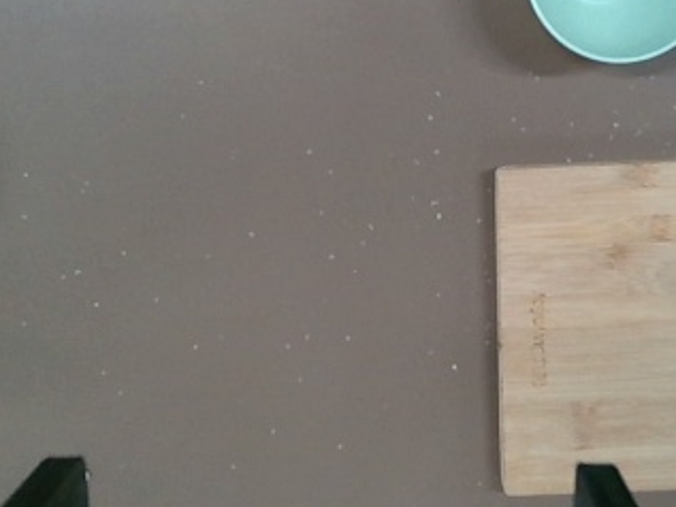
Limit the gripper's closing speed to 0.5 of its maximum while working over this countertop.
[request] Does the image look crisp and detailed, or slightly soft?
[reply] Slightly soft
[request] How far are the cutting board seen at <666, 331> and the surface at <399, 271> from each other? Answer in centimetres. Number only.
[reply] 19.0
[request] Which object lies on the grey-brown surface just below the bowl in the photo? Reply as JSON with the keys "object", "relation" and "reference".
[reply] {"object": "wooden cutting board", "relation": "below", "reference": "bowl"}
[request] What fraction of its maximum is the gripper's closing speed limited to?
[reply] 0.5 of maximum
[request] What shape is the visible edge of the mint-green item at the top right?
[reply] Its visible edge is a smooth, rounded curve.
